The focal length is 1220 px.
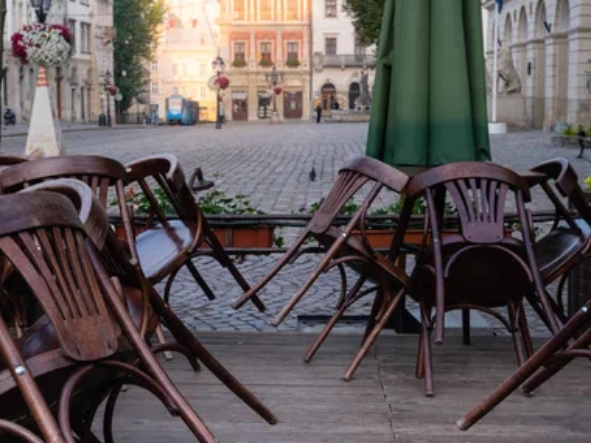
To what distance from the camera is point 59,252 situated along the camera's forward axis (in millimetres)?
2435

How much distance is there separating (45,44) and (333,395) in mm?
14065

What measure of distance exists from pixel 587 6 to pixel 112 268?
95.4ft

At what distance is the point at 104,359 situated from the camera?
8.14ft

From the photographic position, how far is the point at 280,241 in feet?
22.5

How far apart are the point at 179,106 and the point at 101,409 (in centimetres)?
6883

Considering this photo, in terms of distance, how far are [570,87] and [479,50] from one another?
26.5 m

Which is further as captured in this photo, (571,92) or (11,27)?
(11,27)

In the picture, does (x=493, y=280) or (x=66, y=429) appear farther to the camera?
(x=493, y=280)

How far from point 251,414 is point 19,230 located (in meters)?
1.84

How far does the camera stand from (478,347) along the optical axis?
5.14 meters

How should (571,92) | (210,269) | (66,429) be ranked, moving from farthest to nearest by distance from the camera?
1. (571,92)
2. (210,269)
3. (66,429)

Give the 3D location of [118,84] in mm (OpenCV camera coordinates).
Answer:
(-10689, -8284, 74014)

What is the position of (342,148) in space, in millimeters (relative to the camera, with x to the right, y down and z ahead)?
(1142, -1760, 29538)

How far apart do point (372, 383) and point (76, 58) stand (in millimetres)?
64604

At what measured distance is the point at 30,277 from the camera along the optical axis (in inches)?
92.0

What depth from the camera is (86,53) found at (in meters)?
69.6

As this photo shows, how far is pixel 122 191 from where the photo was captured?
4.65 m

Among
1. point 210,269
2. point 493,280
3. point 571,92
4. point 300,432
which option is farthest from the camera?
point 571,92

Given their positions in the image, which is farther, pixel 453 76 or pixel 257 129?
pixel 257 129

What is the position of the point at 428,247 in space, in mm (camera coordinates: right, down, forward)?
(519, 103, 4785)

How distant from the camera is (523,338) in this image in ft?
15.3

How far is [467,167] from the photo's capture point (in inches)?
178
